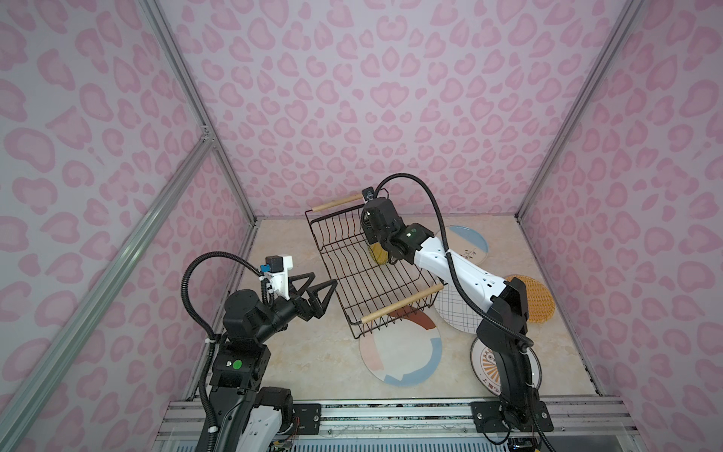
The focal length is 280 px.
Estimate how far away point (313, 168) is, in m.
1.08
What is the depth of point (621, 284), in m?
0.79
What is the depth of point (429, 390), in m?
0.80
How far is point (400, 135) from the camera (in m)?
0.99
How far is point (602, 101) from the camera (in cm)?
83.5
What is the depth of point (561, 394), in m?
0.79
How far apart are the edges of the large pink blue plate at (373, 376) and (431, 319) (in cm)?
25.4
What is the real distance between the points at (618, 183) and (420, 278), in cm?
62.7
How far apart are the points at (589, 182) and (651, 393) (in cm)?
59.6
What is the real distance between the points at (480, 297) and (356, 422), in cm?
50.2
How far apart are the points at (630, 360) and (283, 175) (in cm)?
124.1
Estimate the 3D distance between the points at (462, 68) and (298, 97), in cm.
50.8
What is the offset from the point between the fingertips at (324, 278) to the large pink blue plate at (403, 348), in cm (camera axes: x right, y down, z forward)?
20.9, 24.5, 20.8
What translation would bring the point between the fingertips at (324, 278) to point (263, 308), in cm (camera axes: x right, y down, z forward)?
-9.5, 4.1, -12.7
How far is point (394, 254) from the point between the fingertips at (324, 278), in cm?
17.8
